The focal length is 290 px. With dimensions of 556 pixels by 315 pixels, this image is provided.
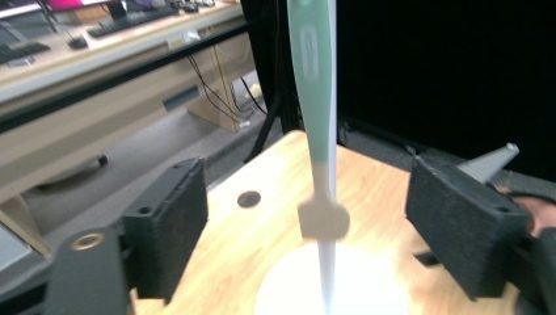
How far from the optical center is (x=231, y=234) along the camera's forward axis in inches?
20.75

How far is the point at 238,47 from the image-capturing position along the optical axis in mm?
1765

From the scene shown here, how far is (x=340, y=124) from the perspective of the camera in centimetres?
184.6

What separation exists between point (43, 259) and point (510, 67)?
2125 millimetres

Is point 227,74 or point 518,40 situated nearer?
point 518,40

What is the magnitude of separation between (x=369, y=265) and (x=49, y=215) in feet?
5.747

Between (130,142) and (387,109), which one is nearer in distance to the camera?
(387,109)

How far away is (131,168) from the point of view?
176.3cm

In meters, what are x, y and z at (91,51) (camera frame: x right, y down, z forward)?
(-0.789, -0.447, 1.191)

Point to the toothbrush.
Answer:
[316, 118]

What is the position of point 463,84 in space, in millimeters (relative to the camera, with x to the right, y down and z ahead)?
(805, -318, 1226)

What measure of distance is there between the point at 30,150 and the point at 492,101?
1.918 m

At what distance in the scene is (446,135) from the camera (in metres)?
1.420

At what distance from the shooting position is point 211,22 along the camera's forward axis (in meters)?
1.586

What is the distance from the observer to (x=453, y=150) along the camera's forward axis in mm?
1445

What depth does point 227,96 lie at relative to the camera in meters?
1.848

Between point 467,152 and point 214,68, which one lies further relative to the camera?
point 214,68

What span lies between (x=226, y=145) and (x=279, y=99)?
1.564 ft
